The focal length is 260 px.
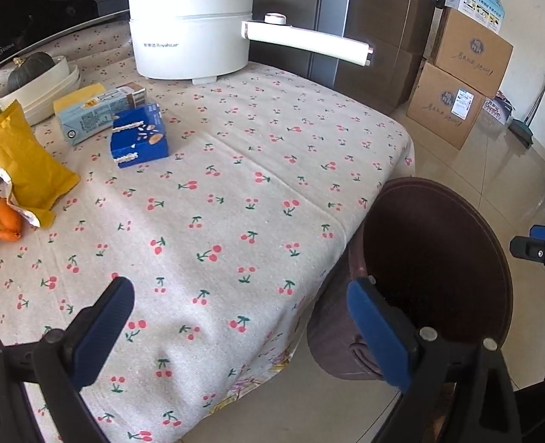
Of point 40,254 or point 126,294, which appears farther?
point 40,254

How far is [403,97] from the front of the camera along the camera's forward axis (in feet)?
3.25

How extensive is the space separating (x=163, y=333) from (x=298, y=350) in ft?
1.17

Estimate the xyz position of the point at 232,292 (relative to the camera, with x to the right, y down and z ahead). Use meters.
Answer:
(-0.025, 0.046, 0.164)

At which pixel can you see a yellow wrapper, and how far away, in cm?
(24,157), 15.4 cm

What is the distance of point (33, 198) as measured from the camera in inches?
6.72

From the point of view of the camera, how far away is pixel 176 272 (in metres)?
0.17

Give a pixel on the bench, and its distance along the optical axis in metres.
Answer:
(234, 179), 0.233 metres

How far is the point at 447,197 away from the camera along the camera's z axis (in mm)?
316

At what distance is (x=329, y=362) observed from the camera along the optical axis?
14.82 inches

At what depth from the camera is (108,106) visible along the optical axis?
0.25m

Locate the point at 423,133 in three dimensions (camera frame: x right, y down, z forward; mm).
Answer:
(688, -377, 982)

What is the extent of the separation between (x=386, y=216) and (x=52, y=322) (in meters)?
0.40

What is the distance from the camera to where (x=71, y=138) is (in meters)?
0.23

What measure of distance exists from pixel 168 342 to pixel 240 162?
0.569ft

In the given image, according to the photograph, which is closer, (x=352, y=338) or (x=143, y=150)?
(x=143, y=150)

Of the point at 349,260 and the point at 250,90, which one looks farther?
the point at 250,90

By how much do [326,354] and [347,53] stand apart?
468 mm

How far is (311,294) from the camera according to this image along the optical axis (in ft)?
0.67
